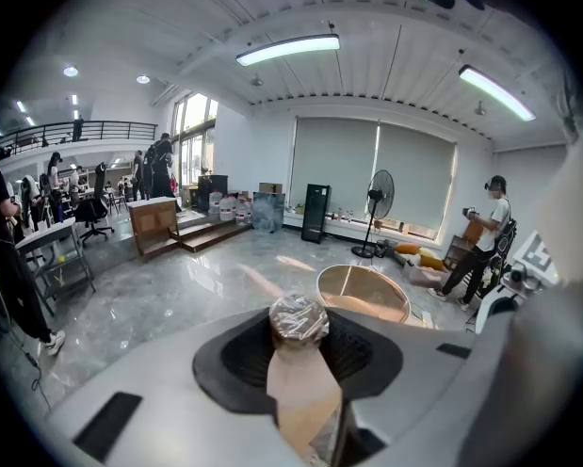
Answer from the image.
Find the distance between the point at <186, 154> and the camera. In feet, please.

The z-distance from the camera to the point at <186, 154> is 15.9 feet.

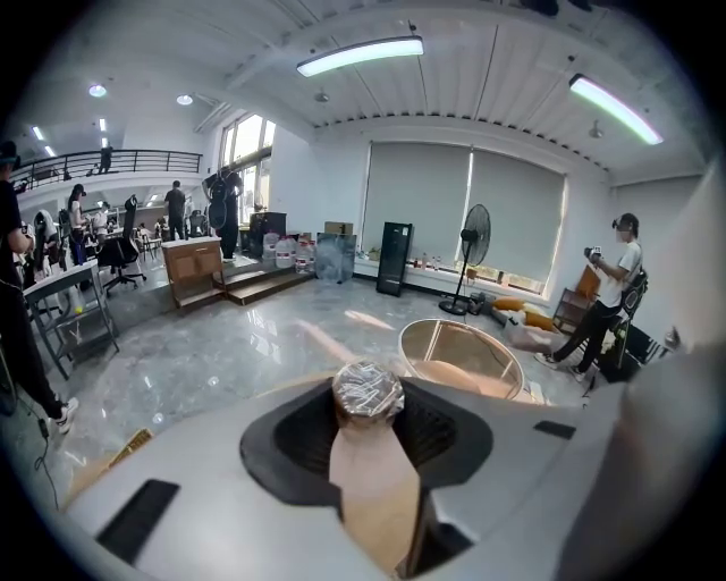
Find the distance between the point at <253, 387> and the camera. In feet, please.

The z-distance from the camera to the point at <253, 387> is 3.0 feet.

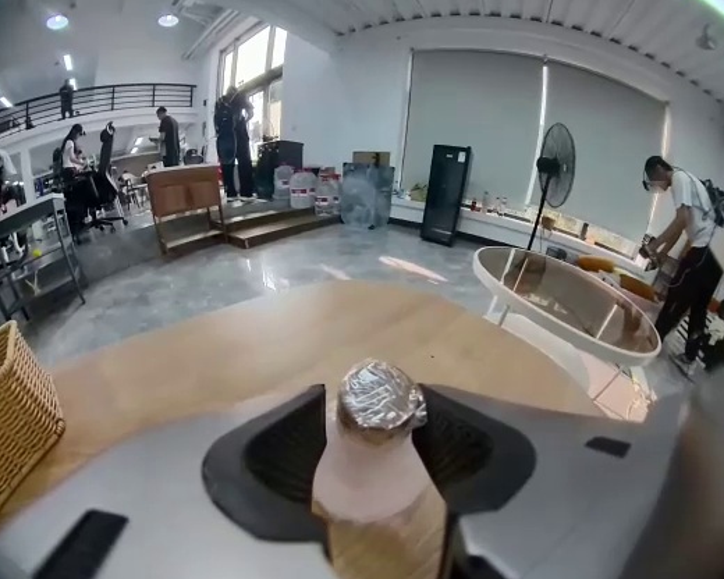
Find the distance between the point at <455, 127> and the camera. In feet, please.

The z-distance from the camera to the point at <455, 127> is 7.3 feet.

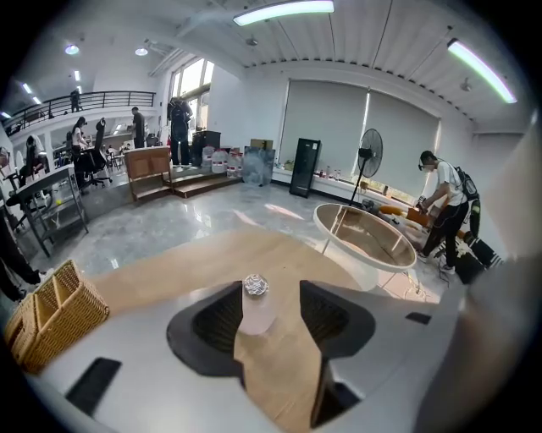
Find the distance between the point at <284, 194> and the camera. In feet, please.

The z-distance from the camera to the point at <284, 194> is 8.2 feet.

